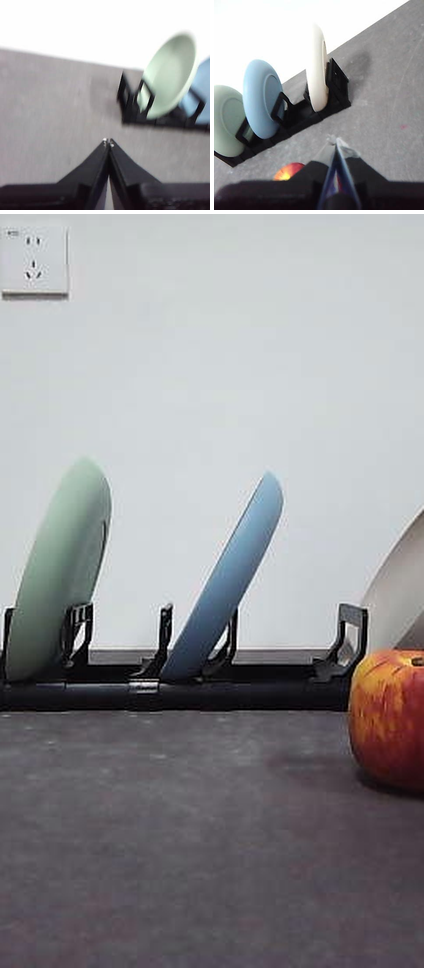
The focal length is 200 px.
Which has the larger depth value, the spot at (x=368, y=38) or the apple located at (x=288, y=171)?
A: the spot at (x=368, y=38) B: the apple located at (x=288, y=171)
A
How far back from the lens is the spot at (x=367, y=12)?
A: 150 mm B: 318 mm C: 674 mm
C
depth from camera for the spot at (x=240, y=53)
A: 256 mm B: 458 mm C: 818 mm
C
